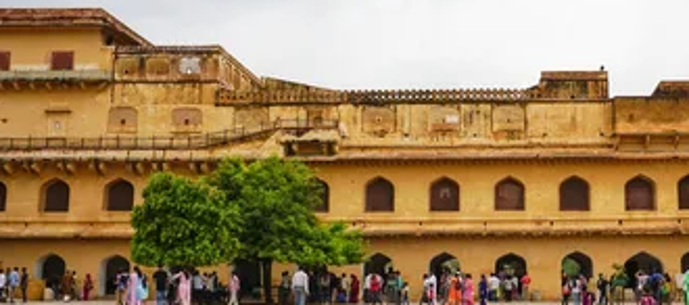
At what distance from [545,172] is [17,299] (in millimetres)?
17394

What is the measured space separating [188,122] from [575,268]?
1916 centimetres

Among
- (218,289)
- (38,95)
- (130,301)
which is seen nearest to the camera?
(130,301)

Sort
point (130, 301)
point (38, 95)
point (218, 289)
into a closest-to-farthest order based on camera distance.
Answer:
1. point (130, 301)
2. point (218, 289)
3. point (38, 95)

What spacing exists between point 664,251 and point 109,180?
19245 millimetres

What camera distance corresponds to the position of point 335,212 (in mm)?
34232

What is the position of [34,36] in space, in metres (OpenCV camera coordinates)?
(-10.96, -4.13, 36.61)

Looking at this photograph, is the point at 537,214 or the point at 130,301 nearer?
the point at 130,301

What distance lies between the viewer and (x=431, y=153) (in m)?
33.3

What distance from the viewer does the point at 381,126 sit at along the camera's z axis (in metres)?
34.4

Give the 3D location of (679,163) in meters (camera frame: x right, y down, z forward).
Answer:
(11.41, 0.39, 32.63)

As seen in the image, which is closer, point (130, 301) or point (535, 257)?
point (130, 301)

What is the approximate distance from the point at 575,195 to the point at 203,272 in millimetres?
12841

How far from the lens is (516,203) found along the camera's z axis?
3367 cm

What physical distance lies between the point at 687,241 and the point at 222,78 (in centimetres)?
1714

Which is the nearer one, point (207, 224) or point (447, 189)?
point (207, 224)

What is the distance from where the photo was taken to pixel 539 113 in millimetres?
33634

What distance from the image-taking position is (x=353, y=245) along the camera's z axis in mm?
29635

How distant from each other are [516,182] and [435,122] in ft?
11.6

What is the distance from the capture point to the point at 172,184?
27.1m

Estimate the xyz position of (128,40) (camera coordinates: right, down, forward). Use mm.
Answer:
(-8089, -4220, 38385)

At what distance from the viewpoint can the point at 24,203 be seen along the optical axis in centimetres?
3581

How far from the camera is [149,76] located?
118ft
